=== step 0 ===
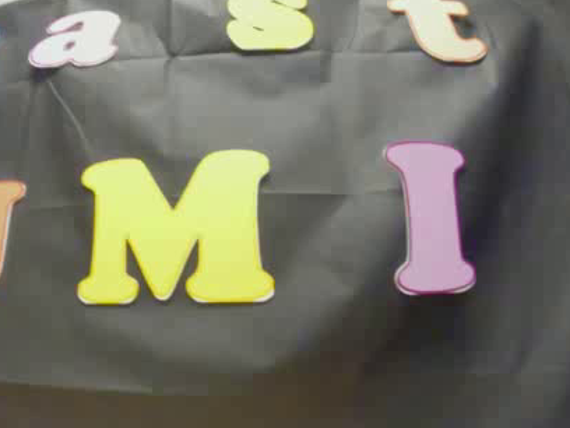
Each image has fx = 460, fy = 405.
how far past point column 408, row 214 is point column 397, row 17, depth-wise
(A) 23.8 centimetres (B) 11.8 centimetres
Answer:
(A) 23.8 centimetres
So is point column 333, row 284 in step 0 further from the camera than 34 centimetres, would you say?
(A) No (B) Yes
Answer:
(B) Yes
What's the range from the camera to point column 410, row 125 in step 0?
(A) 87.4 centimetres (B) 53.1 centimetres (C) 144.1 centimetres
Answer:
(A) 87.4 centimetres
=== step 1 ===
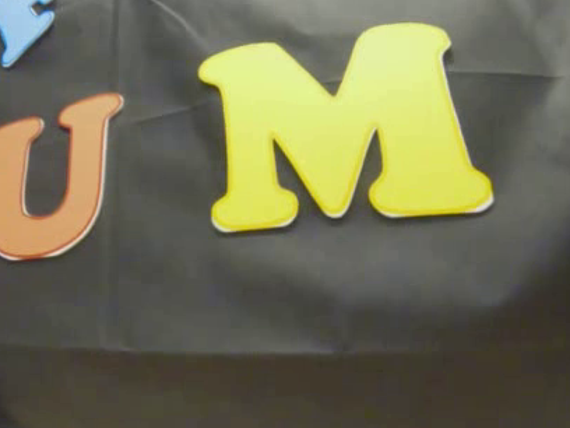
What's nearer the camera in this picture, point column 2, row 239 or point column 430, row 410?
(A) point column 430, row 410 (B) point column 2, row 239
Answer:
(A) point column 430, row 410
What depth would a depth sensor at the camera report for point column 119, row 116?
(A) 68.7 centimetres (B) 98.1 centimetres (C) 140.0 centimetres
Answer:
(A) 68.7 centimetres
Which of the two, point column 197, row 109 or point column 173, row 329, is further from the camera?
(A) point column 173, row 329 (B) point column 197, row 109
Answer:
(B) point column 197, row 109
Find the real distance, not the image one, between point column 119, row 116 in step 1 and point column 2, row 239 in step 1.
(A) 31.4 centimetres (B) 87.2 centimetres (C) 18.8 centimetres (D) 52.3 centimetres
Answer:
(A) 31.4 centimetres
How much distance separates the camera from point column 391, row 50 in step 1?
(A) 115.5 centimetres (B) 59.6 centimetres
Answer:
(B) 59.6 centimetres
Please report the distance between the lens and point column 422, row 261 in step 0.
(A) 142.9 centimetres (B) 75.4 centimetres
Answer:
(B) 75.4 centimetres
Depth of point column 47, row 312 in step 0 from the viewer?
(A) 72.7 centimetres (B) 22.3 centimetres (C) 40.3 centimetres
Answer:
(A) 72.7 centimetres
